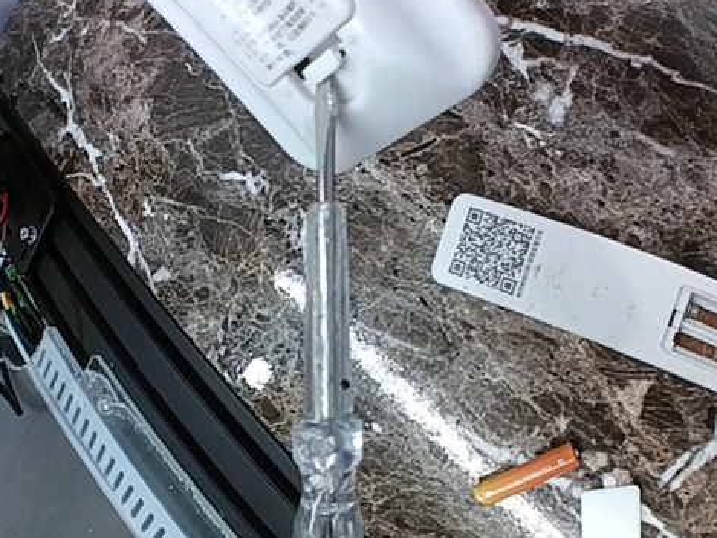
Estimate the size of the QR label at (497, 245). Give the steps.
True size ≈ 2.5 cm
Edge pixels: (484, 285), (506, 219)
Size in the image = √((506 - 484)² + (285 - 219)²) = 70 px
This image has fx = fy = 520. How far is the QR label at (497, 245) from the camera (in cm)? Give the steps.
Distance = focal length × true size / size in the image = 520 × 2.5 / 70 = 18.6 cm
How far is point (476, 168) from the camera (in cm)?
20.0
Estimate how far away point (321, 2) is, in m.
0.07
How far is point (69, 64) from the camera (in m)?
0.33
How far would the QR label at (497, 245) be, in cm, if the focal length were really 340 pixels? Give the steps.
Distance = focal length × true size / size in the image = 340 × 2.5 / 70 = 12.1 cm
